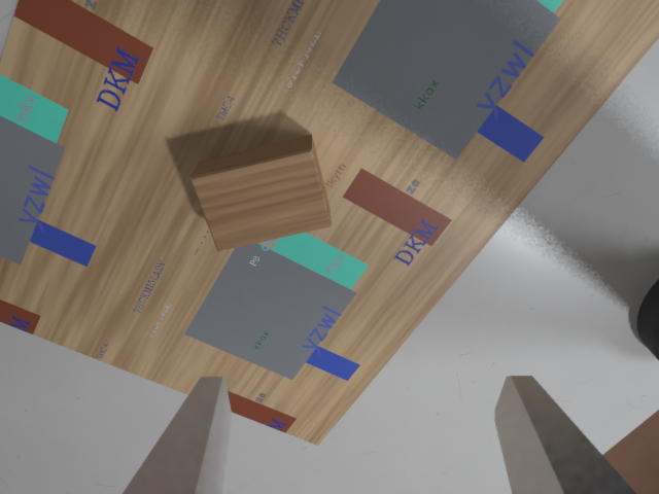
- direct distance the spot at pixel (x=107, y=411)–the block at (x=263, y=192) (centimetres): 21.4
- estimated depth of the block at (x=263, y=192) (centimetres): 25.7
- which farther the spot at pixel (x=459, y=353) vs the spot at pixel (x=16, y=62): spot at pixel (x=459, y=353)
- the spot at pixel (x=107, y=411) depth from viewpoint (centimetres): 36.1
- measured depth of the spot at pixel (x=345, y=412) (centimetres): 36.8
